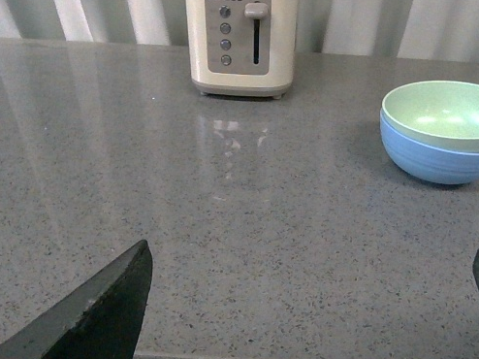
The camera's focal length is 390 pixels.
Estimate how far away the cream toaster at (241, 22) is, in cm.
50.6
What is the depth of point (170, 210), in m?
0.344
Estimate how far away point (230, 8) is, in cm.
48.2
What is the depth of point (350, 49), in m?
0.788
